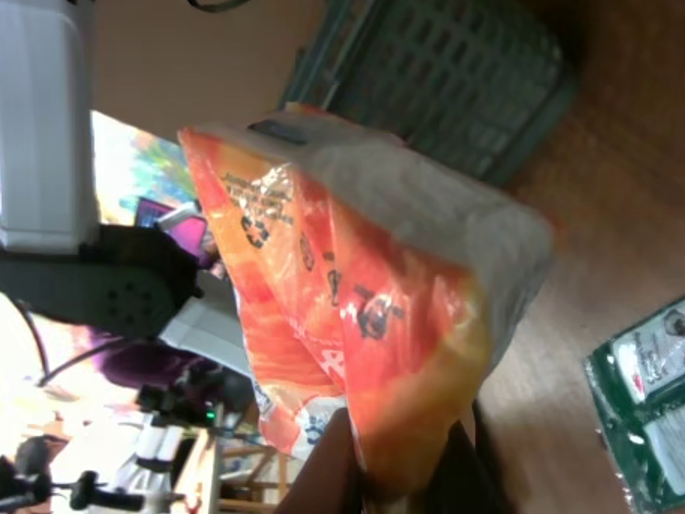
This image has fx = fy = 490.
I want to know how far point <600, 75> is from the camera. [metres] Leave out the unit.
0.540

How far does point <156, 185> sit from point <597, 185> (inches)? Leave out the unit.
108.6

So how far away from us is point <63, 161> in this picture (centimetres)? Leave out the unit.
36.3

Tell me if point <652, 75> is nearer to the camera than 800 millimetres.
Yep.

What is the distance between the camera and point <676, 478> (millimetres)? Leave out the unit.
331

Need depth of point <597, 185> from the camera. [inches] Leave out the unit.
19.5

